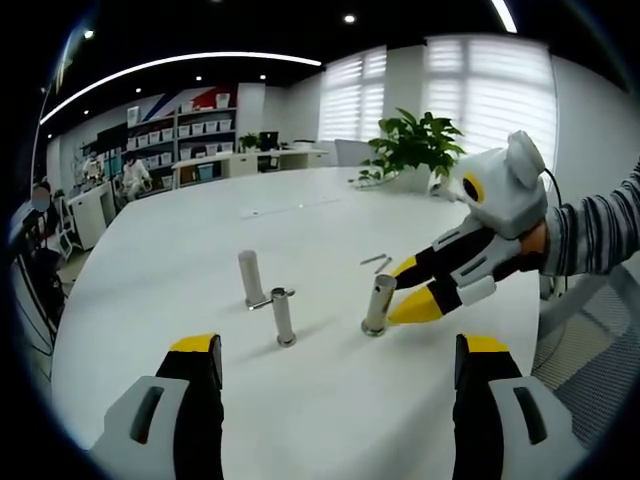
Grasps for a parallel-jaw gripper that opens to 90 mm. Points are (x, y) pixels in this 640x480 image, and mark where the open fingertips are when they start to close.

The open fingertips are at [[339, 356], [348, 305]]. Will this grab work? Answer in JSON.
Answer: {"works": false, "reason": "misses"}

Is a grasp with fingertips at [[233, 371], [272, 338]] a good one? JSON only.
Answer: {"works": false, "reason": "misses"}

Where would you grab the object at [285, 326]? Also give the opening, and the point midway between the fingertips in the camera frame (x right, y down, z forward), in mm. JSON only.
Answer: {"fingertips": [[273, 337], [290, 301]], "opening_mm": 46, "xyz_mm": [-45, 64, 174]}

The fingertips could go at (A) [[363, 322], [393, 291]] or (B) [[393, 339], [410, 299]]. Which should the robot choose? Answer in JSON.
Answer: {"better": "A", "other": "slips"}

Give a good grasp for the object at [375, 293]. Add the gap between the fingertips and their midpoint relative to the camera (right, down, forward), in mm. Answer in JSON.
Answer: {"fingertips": [[356, 321], [399, 292]], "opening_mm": 64, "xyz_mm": [44, 59, 194]}

